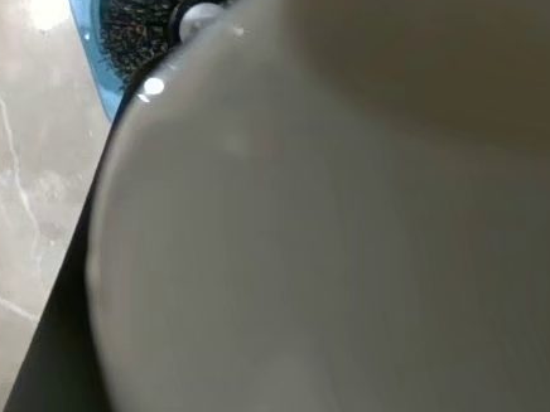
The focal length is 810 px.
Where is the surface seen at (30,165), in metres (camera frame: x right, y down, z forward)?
(-0.171, -0.028, 0.545)

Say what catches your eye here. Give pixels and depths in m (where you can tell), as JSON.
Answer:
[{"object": "pale handle", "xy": [491, 272]}, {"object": "bristles", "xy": [175, 0], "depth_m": 0.358}]

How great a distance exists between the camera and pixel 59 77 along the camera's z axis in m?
0.530

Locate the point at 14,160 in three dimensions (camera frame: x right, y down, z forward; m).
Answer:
(-0.182, -0.031, 0.543)

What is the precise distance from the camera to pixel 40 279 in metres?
0.569

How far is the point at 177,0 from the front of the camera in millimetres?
358

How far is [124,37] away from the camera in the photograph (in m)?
0.359

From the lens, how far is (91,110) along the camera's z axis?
53.8 cm

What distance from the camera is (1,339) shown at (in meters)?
0.579

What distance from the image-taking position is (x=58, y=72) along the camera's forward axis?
0.528m

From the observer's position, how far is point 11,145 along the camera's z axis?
1.771 feet
